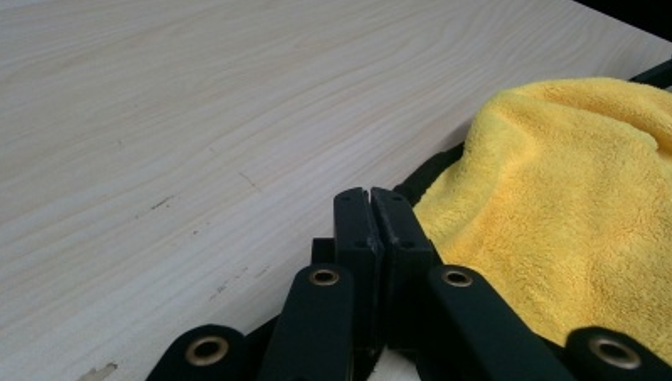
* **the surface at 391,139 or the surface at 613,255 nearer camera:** the surface at 613,255
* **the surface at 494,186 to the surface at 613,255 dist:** 0.067 m
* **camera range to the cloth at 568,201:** 0.196 m
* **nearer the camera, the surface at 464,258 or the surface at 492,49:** the surface at 464,258
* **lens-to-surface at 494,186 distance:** 0.193 m
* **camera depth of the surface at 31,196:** 0.180 m
